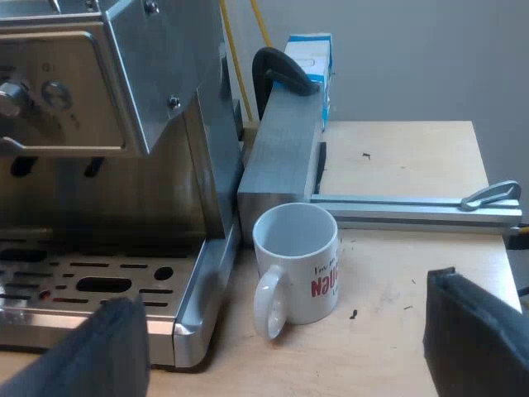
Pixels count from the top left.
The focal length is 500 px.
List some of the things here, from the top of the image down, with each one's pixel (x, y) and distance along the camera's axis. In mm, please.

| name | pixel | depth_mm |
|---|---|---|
| blue and white box | [312, 52] | 844 |
| rectangular metal beam | [282, 165] | 591 |
| silver espresso machine | [121, 166] | 509 |
| rectangular metal beam | [350, 212] | 598 |
| white mug | [296, 244] | 525 |

